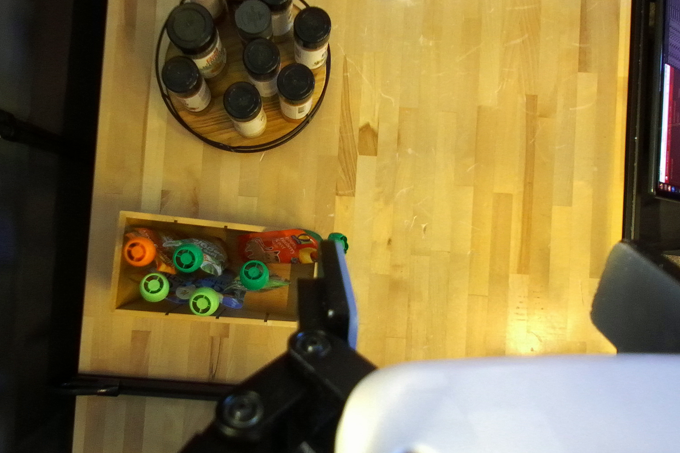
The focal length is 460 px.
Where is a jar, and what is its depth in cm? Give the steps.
Pixel: (190, 29)
Endpoints: (173, 9), (225, 65)
Span in the image = √((225 - 173)² + (65 - 9)²) = 76 px
Real span ≈ 9.2 cm
Depth = focal length × real span / span in the image = 460 × 9.2 / 76 = 55.7 cm
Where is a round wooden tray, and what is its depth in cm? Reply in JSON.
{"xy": [211, 127], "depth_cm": 65.1}
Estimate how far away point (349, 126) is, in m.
0.674
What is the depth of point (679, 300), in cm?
11.9
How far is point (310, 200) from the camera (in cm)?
67.2
